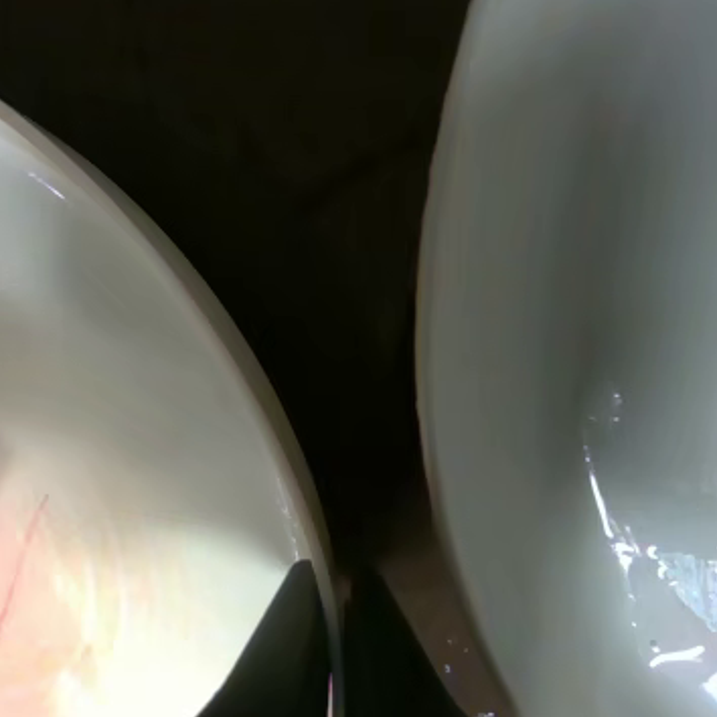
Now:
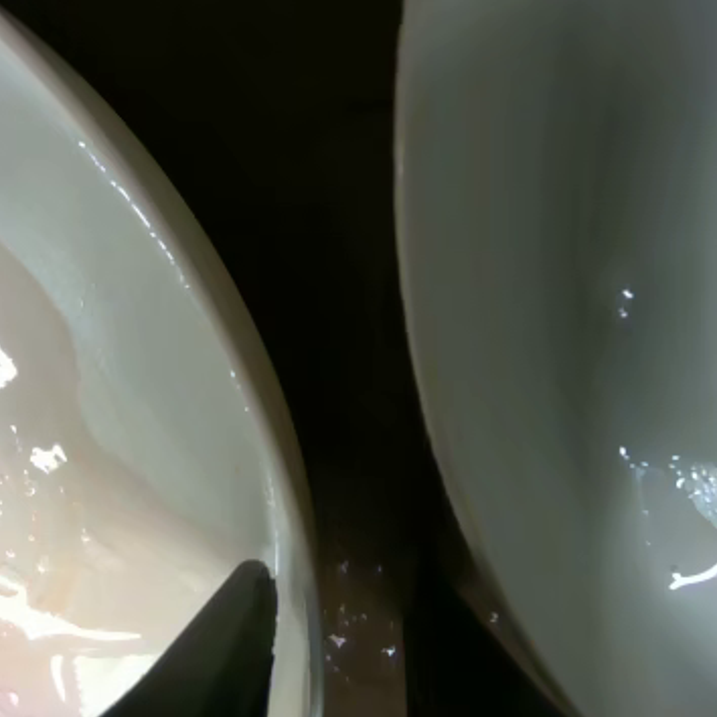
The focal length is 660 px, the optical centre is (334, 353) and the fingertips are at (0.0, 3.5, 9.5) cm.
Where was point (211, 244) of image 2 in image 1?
[235, 324]
